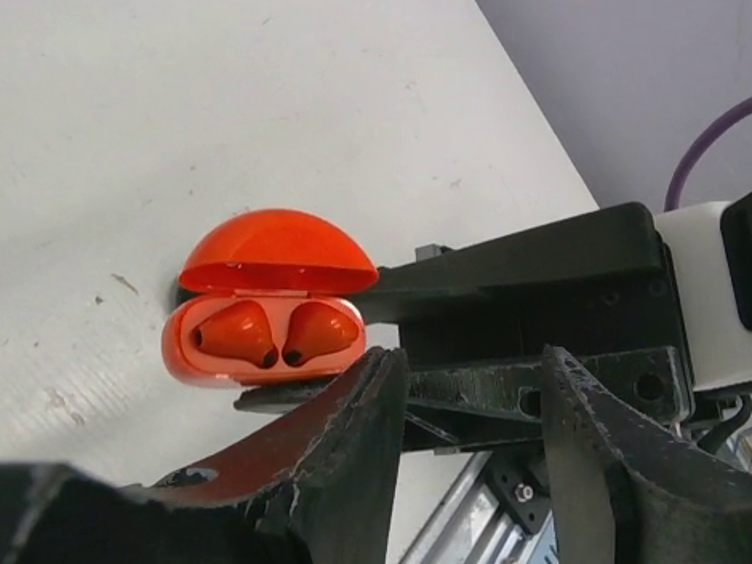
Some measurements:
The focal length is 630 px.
sideways offset of the red charging case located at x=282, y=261 from fingertips (centimetres; count right as positive) = -4.2
jaw tips to the red charging case forward along the gripper's pointing direction (centimetres) = 1.1
